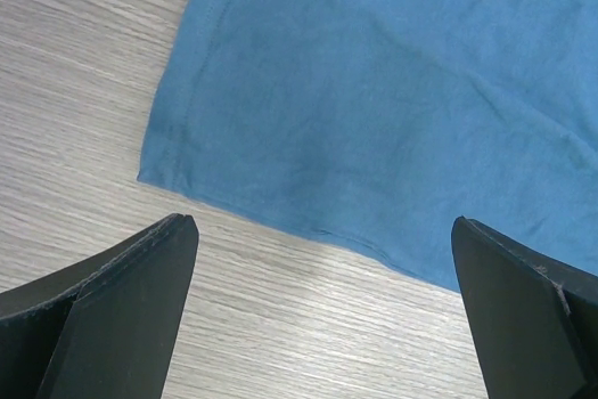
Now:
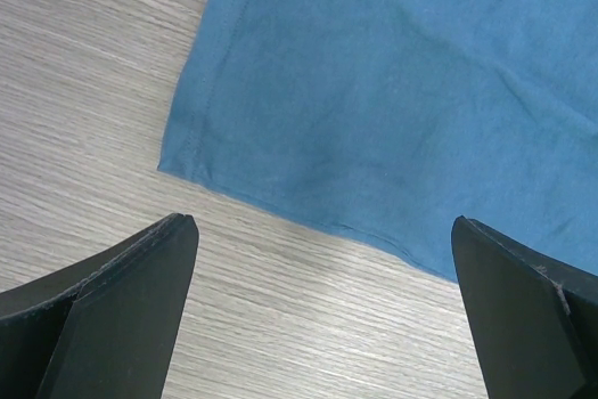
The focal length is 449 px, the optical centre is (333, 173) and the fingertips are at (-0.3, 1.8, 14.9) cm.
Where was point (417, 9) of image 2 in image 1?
[390, 18]
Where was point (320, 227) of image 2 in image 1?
[300, 233]
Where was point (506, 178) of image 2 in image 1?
[480, 181]
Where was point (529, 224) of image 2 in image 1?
[503, 225]
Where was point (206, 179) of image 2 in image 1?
[186, 188]
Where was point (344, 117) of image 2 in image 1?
[321, 125]
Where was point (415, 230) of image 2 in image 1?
[393, 234]
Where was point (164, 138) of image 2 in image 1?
[143, 148]
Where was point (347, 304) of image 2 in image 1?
[328, 308]
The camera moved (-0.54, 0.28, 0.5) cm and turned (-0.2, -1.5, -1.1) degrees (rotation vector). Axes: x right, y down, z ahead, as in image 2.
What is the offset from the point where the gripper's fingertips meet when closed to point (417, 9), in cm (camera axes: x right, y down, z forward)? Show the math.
In image 1: (390, 18)
Lens distortion: small
With the camera's turn undone = (390, 18) rotated by (0.2, 1.5, 1.1) degrees = (405, 17)
Shift in x = 405 - 417 = -12 px
Pixels from centre = 405 - 333 = 72 px
Depth = (focal length × move right - pixels from centre × move ahead) / shift = (449 × (-0.54) - 72 × 0.5) / (-12) = (-242.46 - 36) / (-12) = -278.46 / (-12) = 23.2 cm
Right of the camera = (x - centre x) × depth / focal length = (417 - 333) × 23.2 / 449 = 4.3 cm
Down from the camera = (y - centre y) × depth / focal length = (9 - 173) × 23.2 / 449 = -8.5 cm
Offset = (right, down, depth) - fingertips = (4.3, -8.5, 23.2) - (-0.3, 1.8, 14.9) = (4.6, -10.3, 8.3) cm
Between the fingers? no
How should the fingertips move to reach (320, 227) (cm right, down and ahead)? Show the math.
In image 1: (300, 233)
Lens distortion: small
With the camera's turn undone = (300, 233) rotated by (0.2, 1.5, 1.1) degrees = (311, 231)
Shift in x = 311 - 320 = -9 px, too small to triangulate
Depth by eye ≈ 24.5 cm
Right of the camera = (x - centre x) × depth / focal length = (320 - 333) × 24.5 / 449 = -0.7 cm
Down from the camera = (y - centre y) × depth / focal length = (227 - 173) × 24.5 / 449 = 2.9 cm
Offset = (right, down, depth) - fingertips = (-0.7, 2.9, 24.5) - (-0.3, 1.8, 14.9) = (-0.4, 1.1, 9.6) cm
Between the fingers? no
